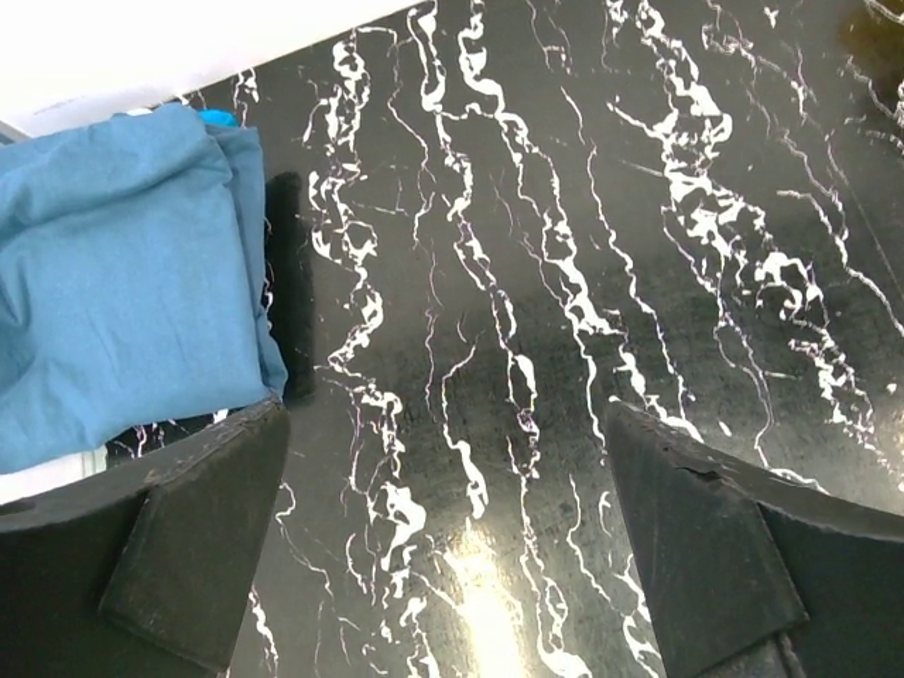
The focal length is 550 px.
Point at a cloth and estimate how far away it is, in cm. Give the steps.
Location: (133, 318)
Opposite edges: (109, 120), (143, 423)
Span in pixels = sqrt((143 - 109)^2 + (423 - 120)^2) = 305 px
Physical span: about 21.7 cm
Distance = focal length * physical span / span in pixels = 550 * 21.7 / 305 = 39.1 cm
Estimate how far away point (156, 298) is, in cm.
39.0
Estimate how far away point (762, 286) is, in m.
0.368
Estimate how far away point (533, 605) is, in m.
0.356
